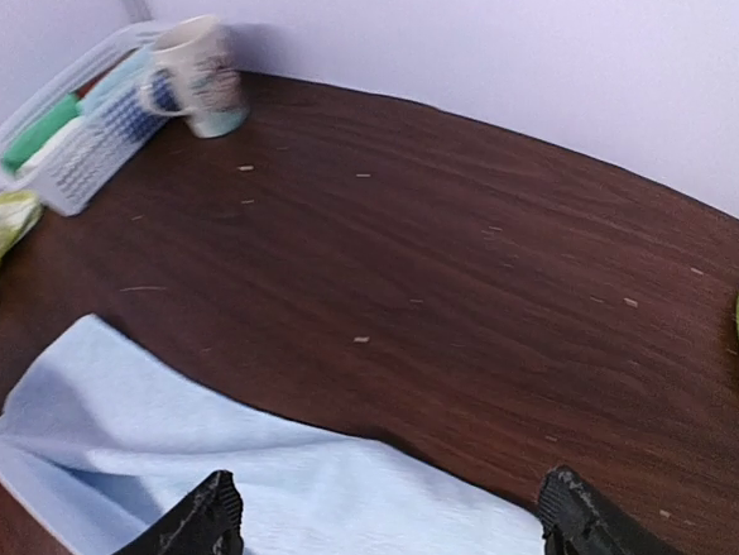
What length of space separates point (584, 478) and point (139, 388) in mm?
354

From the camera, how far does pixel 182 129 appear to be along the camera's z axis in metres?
0.53

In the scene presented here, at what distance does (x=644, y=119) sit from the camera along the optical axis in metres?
0.33

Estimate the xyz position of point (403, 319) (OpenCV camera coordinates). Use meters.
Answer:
(0.027, 0.033, 0.334)

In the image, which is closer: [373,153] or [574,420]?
[574,420]

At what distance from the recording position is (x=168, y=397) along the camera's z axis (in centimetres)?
31.7

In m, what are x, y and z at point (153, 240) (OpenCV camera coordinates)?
(-0.232, -0.038, 0.419)

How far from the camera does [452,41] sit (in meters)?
0.39

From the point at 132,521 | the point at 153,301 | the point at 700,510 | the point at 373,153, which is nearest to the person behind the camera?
the point at 700,510

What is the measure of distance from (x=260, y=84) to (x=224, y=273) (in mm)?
328

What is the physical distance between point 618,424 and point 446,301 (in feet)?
0.54

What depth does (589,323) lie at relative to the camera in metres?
0.31

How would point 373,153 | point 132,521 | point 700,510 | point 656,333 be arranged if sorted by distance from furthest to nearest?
point 373,153, point 656,333, point 132,521, point 700,510

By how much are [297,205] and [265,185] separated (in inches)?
2.05

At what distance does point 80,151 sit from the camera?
414 millimetres

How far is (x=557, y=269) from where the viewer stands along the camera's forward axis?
0.34 m

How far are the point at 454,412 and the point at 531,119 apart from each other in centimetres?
31.4

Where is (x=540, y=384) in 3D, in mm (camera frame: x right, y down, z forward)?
(124, 79, 289)

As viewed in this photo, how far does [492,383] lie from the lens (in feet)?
0.97

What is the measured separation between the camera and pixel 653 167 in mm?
366

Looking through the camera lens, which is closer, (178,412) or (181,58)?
(178,412)

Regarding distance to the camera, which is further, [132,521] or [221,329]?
[221,329]

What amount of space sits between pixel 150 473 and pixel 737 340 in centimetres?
49.8
